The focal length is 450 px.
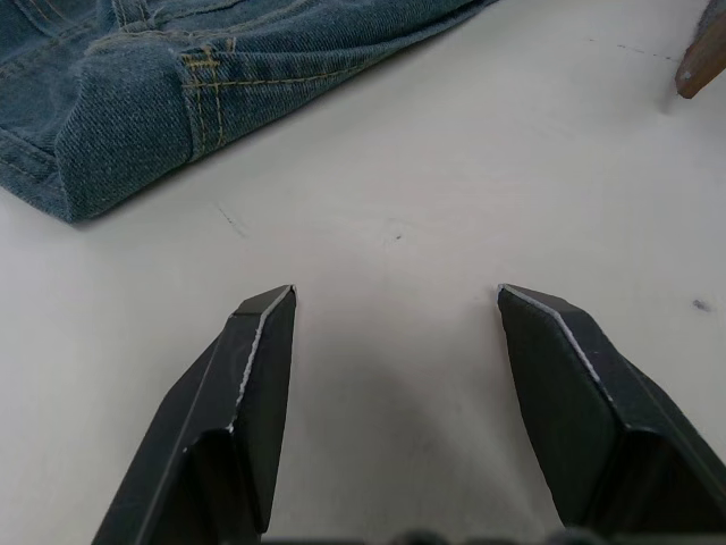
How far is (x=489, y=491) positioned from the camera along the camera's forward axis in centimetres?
8.3

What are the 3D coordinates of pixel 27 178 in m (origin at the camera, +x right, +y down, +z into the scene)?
(-0.106, -0.028, 0.140)

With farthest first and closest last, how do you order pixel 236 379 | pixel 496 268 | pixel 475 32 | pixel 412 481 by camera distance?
pixel 475 32, pixel 496 268, pixel 412 481, pixel 236 379

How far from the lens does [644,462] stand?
0.06 metres

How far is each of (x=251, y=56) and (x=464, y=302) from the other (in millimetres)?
94

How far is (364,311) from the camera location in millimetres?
107

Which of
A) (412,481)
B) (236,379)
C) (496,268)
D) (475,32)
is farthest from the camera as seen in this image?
(475,32)

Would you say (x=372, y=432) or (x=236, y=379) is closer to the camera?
(x=236, y=379)

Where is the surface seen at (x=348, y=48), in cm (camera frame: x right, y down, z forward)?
(-0.5, -7.4, 14.9)

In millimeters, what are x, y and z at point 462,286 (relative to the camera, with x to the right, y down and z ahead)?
(24, 4, 108)

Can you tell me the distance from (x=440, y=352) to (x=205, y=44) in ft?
0.35

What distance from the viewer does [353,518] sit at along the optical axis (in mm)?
82

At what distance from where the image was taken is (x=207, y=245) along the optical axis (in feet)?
0.40

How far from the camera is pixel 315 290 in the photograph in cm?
11.2

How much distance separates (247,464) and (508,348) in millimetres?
60

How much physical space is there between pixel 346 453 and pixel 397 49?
0.14m

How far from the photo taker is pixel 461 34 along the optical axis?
0.17 meters

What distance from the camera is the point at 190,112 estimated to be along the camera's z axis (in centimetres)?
12.7

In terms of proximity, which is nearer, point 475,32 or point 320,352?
point 320,352

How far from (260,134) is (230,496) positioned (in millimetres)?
117

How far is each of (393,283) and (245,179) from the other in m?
0.06

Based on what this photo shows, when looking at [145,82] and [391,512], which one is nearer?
[391,512]

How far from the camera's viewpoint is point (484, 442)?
88mm
